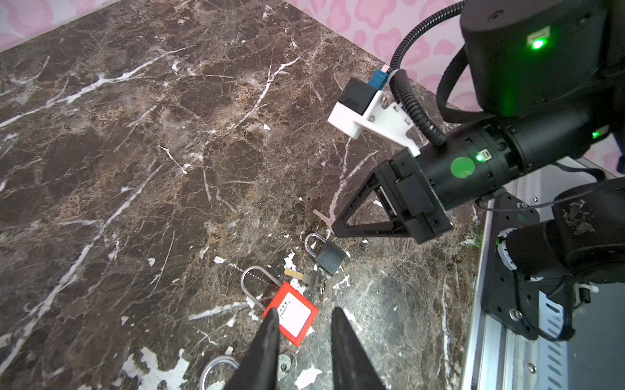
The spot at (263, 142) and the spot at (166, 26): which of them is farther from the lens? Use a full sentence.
Of the spot at (263, 142) and the spot at (166, 26), the one farther from the camera is the spot at (166, 26).
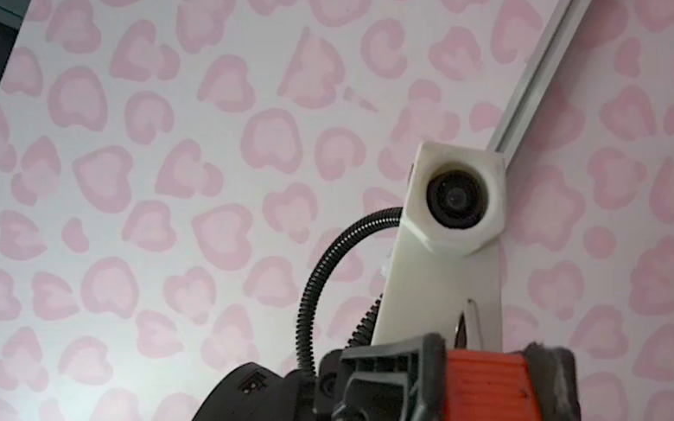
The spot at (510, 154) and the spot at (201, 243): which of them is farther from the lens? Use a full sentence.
Of the spot at (510, 154) and the spot at (201, 243), the one farther from the camera is the spot at (201, 243).
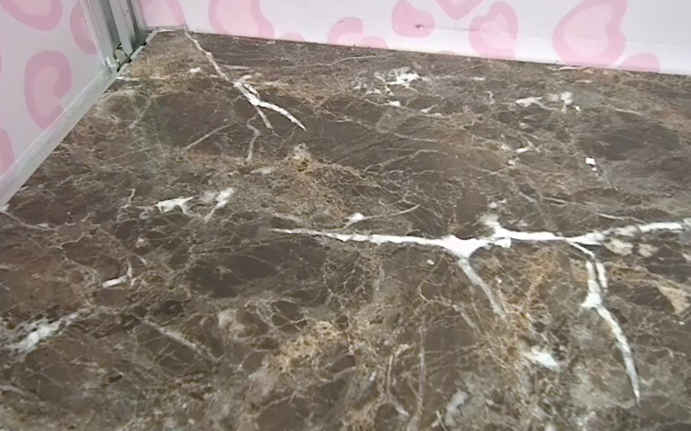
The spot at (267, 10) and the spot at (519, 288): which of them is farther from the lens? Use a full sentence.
Of the spot at (267, 10) and the spot at (519, 288), the one farther from the camera is the spot at (267, 10).
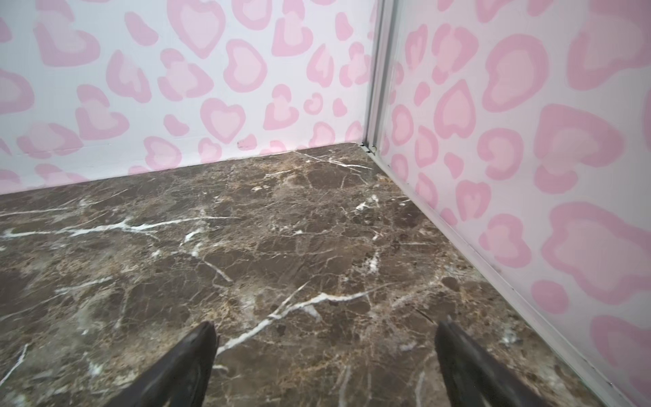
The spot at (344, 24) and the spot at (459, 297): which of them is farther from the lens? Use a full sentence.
Of the spot at (344, 24) and the spot at (459, 297), the one farther from the camera is the spot at (344, 24).
